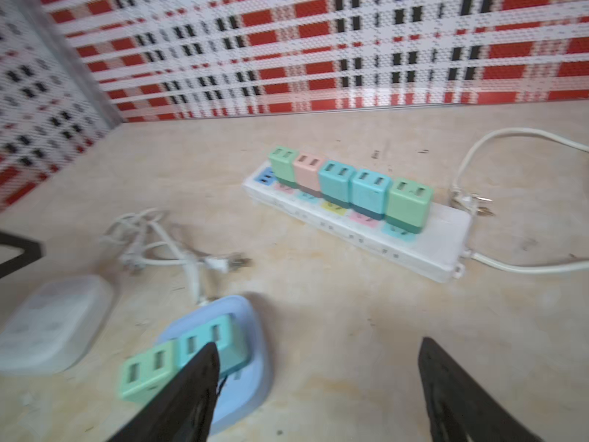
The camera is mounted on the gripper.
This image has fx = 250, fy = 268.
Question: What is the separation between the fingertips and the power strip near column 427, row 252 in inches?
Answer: 7.7 inches

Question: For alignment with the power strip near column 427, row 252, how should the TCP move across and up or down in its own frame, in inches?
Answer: Right by 4.5 inches and down by 2.1 inches

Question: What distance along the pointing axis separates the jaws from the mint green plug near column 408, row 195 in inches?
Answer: 6.4 inches

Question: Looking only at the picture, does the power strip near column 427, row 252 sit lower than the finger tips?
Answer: No

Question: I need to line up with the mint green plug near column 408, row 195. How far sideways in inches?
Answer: Right by 3.6 inches

